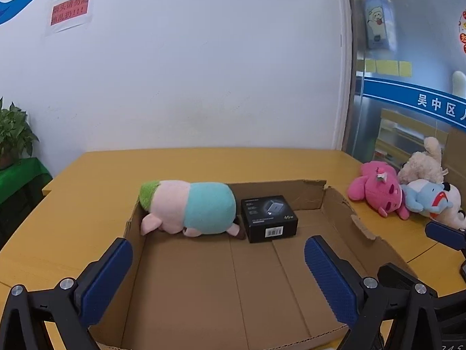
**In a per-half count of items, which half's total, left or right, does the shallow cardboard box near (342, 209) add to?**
right

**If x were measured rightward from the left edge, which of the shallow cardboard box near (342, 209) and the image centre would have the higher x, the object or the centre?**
the object

